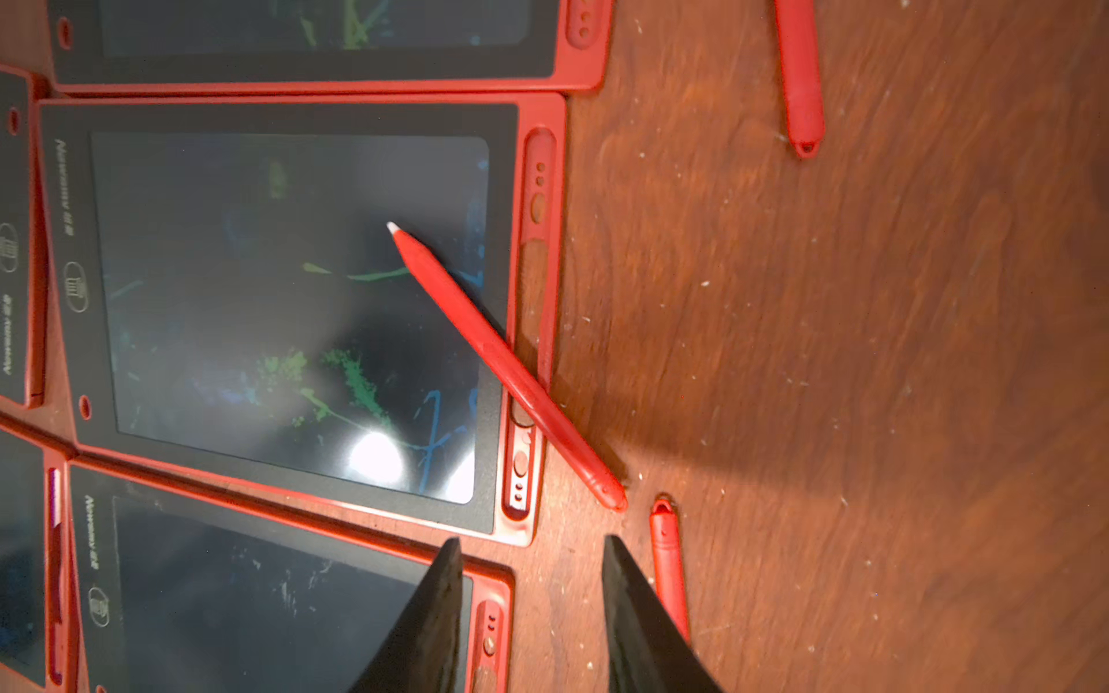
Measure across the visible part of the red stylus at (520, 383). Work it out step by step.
True size ~ 12.0 cm
Edges: (388, 223), (624, 509)
Size in the image = sqrt((624 - 388)**2 + (509 - 223)**2) = 371 px
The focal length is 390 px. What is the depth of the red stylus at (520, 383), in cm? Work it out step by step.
Depth = focal length * true size / size in the image = 390 * 12.0 / 371 = 12.6 cm
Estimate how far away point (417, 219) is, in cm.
13.2
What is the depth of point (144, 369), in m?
0.17
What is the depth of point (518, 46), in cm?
11.8
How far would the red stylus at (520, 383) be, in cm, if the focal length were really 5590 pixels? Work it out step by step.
Depth = focal length * true size / size in the image = 5590 * 12.0 / 371 = 180.8 cm
